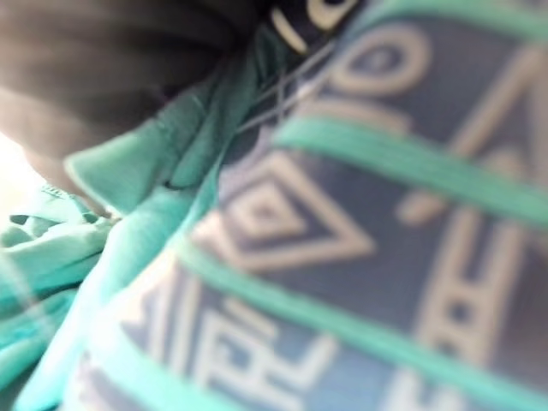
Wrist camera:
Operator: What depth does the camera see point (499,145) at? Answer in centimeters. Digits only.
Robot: 2.8
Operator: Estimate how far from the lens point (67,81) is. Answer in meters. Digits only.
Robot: 0.063
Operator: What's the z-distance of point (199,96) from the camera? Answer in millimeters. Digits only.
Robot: 73
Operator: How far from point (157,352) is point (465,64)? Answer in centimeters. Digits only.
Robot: 5.0
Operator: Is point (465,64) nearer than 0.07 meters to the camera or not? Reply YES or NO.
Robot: YES
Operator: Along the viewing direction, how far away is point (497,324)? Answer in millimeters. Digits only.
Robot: 25
